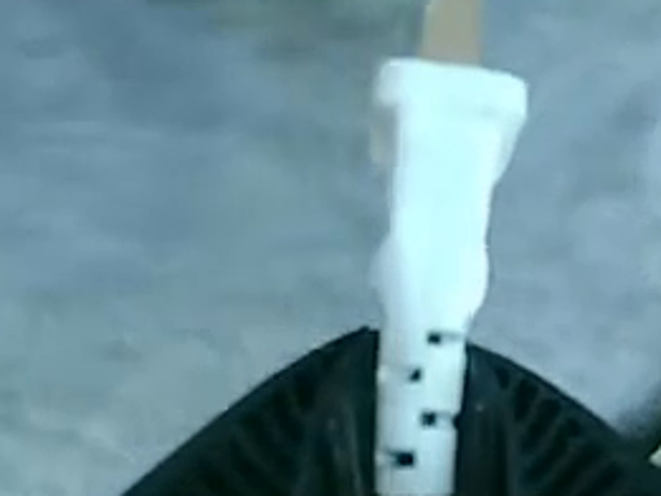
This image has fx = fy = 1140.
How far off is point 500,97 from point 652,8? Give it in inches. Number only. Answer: 1.2
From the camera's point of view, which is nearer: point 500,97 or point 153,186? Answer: point 500,97
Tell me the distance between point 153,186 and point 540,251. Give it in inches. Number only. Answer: 2.0
